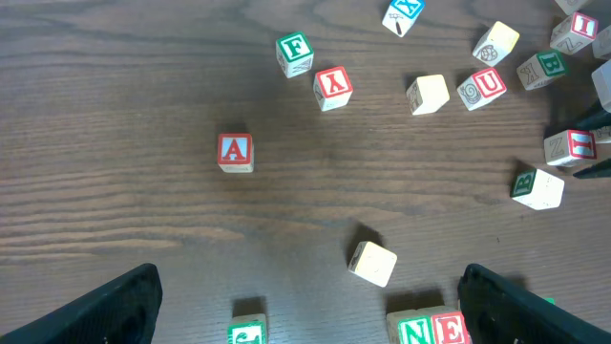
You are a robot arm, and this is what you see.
Counting items across the picture from one side, which side, left or right, should you count from for the pale cube near (537, 189) to be counted before the block near (374, 259)?
A. left
B. right
B

When passing the pale cube near (537, 189) over to the block near (374, 259), does the object travel leftward in the photo?
A. yes
B. no
A

